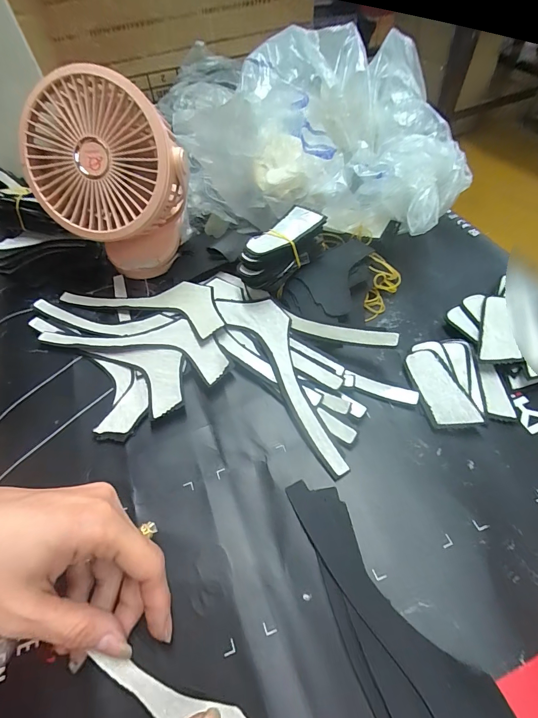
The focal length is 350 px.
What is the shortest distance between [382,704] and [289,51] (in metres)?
0.446

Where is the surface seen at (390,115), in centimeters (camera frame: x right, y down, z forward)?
(11.2, -22.4, 32.4)

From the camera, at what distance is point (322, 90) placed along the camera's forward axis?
1.041 feet

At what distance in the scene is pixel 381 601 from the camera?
0.664ft

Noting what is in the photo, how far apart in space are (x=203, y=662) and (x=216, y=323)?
231 millimetres

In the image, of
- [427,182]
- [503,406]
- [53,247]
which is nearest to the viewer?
[503,406]

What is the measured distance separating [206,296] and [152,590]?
0.775ft

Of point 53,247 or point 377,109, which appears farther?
point 53,247

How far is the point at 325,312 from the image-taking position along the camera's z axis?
305 mm

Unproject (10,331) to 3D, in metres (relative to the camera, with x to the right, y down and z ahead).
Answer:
(-0.260, -0.028, 0.354)

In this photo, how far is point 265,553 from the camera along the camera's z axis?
0.224 meters

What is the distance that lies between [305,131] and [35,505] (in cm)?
33.9

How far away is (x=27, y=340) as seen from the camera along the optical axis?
339 millimetres

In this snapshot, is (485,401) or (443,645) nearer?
(443,645)

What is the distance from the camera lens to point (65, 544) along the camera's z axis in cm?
17.0

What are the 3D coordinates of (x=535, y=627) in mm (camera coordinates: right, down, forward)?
(145, 146, 192)

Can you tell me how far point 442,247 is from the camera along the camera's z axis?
1.230 ft

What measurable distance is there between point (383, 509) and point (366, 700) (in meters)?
0.095

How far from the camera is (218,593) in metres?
0.213

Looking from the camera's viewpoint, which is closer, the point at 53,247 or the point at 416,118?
the point at 416,118

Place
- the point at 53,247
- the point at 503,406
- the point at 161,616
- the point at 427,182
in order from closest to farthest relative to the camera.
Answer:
the point at 161,616, the point at 503,406, the point at 427,182, the point at 53,247

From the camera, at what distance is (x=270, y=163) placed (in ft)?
1.123

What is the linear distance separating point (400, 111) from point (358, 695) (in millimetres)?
424
